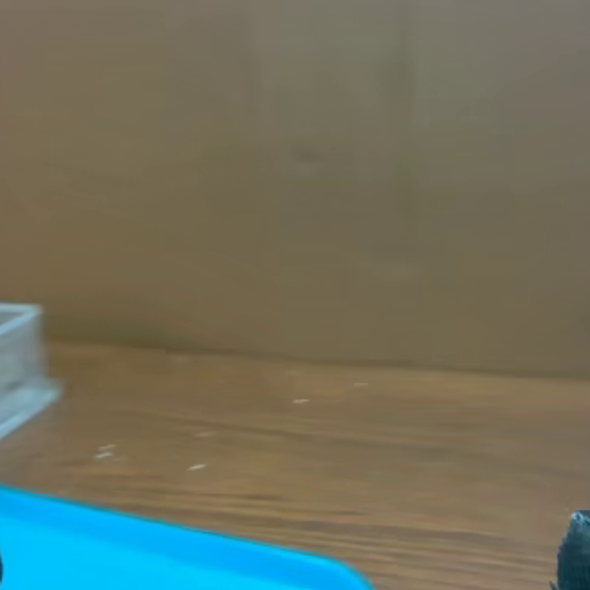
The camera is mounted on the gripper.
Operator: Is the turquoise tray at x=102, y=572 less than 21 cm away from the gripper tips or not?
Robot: No.
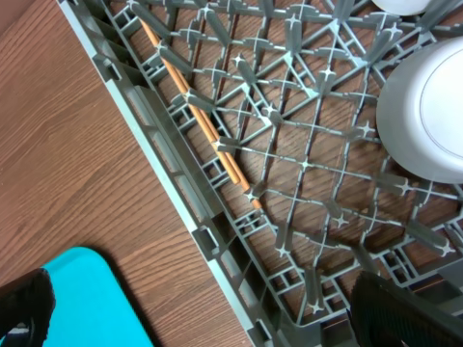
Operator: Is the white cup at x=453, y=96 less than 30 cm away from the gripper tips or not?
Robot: Yes.
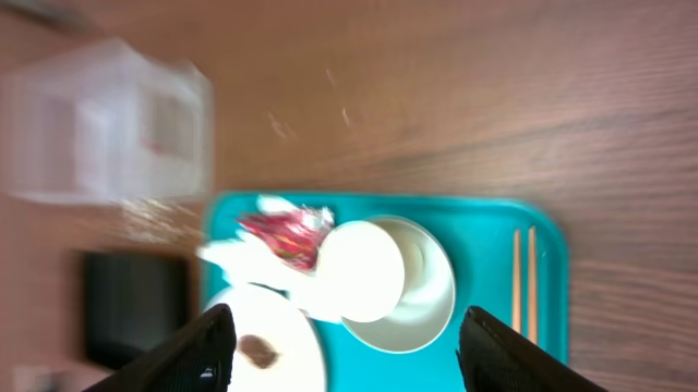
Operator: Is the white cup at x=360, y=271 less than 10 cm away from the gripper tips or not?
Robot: No.
